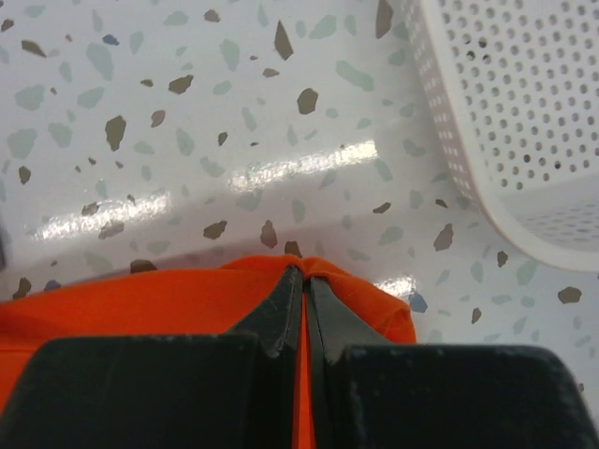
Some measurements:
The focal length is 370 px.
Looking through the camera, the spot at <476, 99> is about 10.5 inches away.
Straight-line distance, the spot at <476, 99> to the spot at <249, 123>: 6.6 inches.
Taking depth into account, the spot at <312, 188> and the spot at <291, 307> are 7.2 inches apart.
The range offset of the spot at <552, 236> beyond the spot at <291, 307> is 4.9 inches.
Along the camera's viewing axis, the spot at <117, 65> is 10.2 inches out.
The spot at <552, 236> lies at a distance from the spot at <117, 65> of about 12.3 inches.
